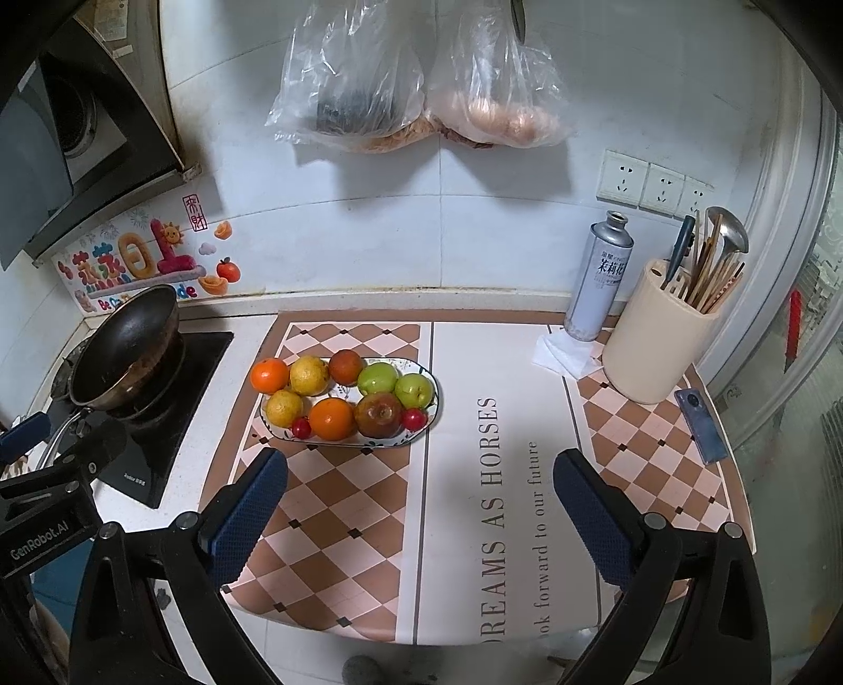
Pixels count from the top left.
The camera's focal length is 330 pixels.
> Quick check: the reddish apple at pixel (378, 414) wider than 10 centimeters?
No.
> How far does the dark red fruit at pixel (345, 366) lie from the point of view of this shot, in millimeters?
~461 millimeters.
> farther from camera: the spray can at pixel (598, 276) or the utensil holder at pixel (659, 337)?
The spray can.
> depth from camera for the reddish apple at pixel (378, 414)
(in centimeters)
~39.8 centimeters.
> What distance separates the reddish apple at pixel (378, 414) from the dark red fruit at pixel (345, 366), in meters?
~0.102 meters.
